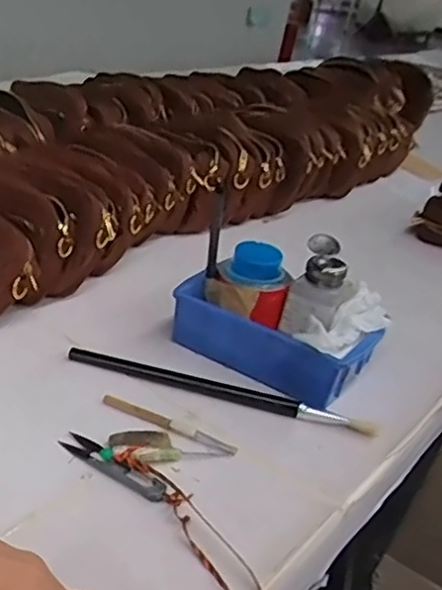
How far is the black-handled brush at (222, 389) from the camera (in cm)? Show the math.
Opposite edges: (69, 352), (376, 429)
Real size across the view ≈ 30.5 cm
Size in the image = √((376 − 69)² + (429 − 352)²) = 317 px
Focal length ≈ 650 px
Depth = focal length × real size ÷ size in the image = 650 × 30.5 ÷ 317 = 62.5 cm
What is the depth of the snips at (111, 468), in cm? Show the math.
Opposite edges: (62, 441), (160, 501)
Real size across the view ≈ 9.4 cm
Size in the image = √((160 − 62)² + (501 − 441)²) = 115 px
Depth = focal length × real size ÷ size in the image = 650 × 9.4 ÷ 115 = 53.1 cm
